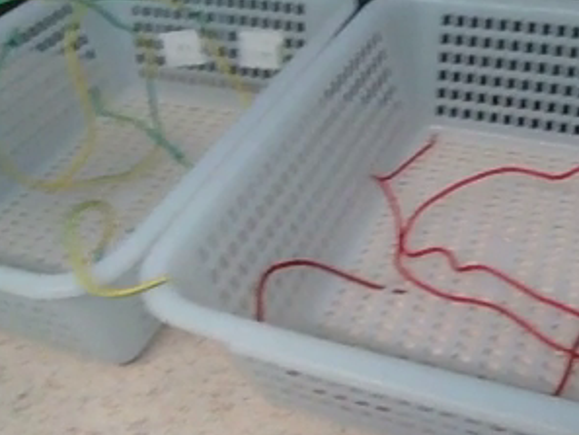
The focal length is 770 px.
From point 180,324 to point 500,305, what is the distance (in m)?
0.20

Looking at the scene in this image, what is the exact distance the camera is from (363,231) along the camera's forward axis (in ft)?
1.65

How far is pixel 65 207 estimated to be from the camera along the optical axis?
0.57m

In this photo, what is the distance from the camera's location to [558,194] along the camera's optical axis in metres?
0.51

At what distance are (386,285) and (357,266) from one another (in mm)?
25

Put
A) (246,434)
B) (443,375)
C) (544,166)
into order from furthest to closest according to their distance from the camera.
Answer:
(544,166) → (246,434) → (443,375)

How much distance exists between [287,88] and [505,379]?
0.21 meters

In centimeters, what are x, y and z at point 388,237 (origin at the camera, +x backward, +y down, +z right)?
(-49.7, 1.3, 6.6)

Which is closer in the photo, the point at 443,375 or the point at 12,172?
the point at 443,375

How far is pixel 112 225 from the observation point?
1.789ft

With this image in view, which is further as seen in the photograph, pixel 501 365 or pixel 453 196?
pixel 453 196

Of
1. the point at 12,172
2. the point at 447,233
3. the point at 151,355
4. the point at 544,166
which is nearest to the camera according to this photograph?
the point at 151,355

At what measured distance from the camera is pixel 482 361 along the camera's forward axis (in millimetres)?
408

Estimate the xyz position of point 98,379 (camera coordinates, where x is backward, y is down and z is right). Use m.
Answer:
(-0.446, 0.092, -0.107)

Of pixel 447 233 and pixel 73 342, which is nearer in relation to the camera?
pixel 73 342

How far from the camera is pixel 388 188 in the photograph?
21.06 inches

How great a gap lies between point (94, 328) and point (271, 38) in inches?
11.97

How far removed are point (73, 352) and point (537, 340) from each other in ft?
0.85

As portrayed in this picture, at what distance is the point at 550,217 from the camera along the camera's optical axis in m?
0.49

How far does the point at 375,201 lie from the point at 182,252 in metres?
0.20

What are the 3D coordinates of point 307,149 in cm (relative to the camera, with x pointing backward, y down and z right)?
(-46.0, -4.1, 1.1)

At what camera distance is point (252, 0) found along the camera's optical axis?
60.8 cm

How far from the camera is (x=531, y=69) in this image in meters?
0.54
